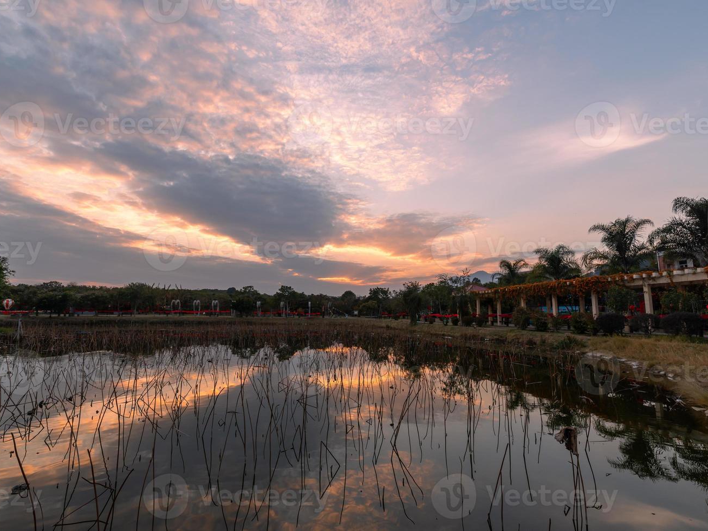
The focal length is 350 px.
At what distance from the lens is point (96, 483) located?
16.5 ft

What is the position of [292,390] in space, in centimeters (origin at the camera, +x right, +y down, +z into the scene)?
(-190, 383, 1066)

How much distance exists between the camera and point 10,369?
43.8 feet

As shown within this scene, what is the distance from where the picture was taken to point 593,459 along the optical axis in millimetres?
6577

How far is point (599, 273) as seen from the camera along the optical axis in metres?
32.4

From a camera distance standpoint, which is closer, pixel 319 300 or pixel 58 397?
pixel 58 397

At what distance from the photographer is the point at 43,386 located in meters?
10.7

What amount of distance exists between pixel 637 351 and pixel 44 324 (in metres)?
40.3

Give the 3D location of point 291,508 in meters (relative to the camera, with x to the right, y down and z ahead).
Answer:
(-0.86, 3.32, 4.75)

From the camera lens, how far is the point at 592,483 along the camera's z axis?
224 inches

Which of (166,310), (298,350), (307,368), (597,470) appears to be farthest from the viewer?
(166,310)

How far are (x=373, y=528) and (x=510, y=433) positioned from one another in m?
4.33

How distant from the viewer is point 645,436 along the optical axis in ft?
24.6

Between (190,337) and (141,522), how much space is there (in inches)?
811

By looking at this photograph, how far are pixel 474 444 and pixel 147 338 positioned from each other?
1960 centimetres

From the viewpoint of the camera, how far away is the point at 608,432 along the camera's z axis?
7802 mm

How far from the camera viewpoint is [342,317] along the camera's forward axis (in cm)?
4874

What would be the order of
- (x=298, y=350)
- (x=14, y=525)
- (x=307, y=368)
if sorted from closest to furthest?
(x=14, y=525) → (x=307, y=368) → (x=298, y=350)

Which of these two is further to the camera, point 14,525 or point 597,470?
point 597,470

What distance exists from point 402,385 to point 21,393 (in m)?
11.2

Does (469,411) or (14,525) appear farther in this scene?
(469,411)

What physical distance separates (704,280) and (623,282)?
11.5 feet

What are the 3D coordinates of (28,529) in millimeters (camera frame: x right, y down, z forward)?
(-3943, 3203, 4150)
